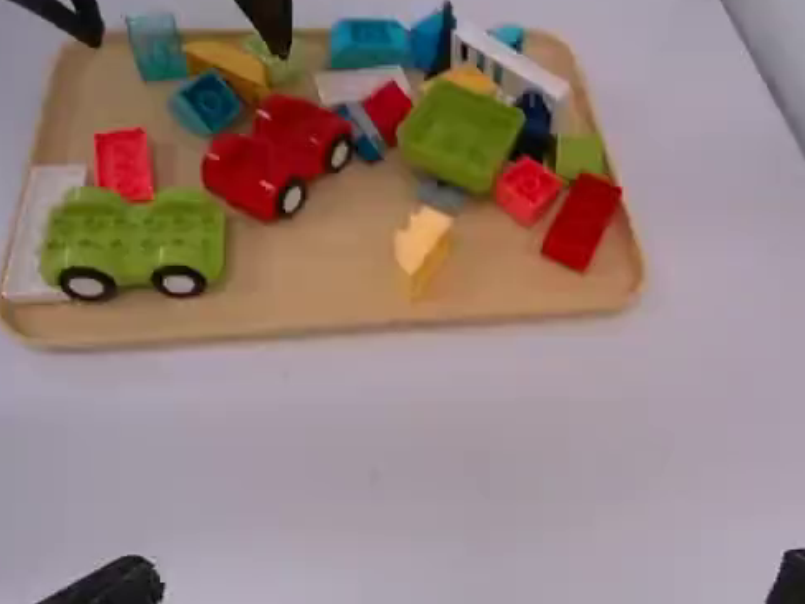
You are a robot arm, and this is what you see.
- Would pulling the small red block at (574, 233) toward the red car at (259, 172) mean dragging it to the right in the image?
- no
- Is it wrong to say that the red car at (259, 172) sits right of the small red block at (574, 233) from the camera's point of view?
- yes
